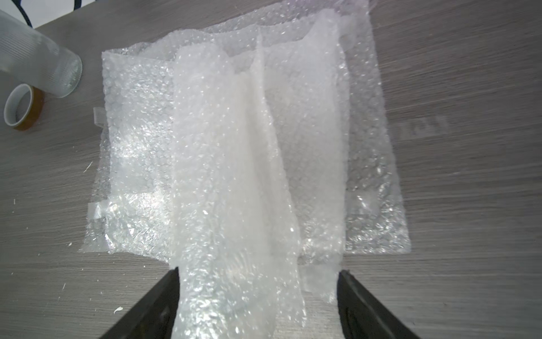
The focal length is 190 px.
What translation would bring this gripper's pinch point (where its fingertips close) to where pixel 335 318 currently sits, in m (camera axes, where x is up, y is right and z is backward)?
(-0.084, 0.072, -0.091)

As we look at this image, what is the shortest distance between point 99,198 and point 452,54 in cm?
49.2

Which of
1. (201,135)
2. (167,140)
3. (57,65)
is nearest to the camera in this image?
(201,135)

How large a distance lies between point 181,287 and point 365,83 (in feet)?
0.844

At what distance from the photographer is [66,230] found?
0.318 metres

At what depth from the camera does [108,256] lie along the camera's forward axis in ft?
0.932

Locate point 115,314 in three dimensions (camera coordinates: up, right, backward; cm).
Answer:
(-18.7, -20.3, -26.4)

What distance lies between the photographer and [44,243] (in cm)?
32.8

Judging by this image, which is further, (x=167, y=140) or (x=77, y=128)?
(x=77, y=128)

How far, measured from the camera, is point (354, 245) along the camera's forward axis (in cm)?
19.0

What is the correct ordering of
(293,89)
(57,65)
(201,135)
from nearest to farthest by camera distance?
1. (201,135)
2. (293,89)
3. (57,65)

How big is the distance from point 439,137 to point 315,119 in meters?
0.121

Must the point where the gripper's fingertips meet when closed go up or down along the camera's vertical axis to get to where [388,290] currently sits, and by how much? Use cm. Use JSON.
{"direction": "down", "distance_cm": 5.4}

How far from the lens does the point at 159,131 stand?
250 mm

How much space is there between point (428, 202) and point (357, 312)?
16.1 centimetres

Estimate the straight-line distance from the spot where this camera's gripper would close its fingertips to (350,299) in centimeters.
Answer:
4.0

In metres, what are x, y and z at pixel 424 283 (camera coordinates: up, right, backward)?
(-0.095, 0.148, -0.171)

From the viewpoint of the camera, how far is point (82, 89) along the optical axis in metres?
0.367

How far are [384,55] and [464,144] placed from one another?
4.60 inches

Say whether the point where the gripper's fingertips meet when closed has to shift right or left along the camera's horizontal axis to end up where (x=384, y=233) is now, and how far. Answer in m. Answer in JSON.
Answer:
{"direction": "right", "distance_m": 0.118}

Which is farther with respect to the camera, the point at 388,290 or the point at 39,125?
the point at 39,125

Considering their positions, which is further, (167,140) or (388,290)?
(167,140)

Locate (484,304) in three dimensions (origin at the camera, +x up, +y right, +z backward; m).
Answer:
(-0.104, 0.186, -0.158)

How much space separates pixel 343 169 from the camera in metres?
0.193

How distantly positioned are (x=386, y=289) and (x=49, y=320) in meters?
0.478

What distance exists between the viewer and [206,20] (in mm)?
303

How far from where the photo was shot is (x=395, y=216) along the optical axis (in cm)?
17.9
